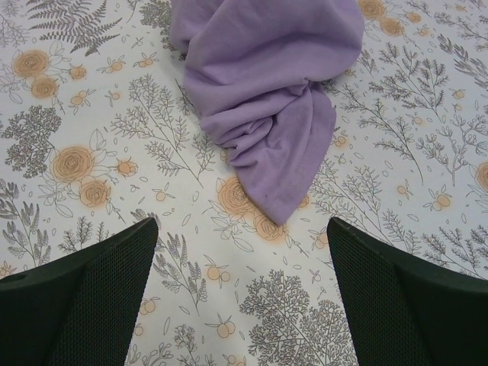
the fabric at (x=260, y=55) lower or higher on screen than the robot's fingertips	higher
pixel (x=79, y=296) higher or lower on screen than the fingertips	lower
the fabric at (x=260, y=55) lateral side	right
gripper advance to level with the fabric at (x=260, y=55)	0.209 metres
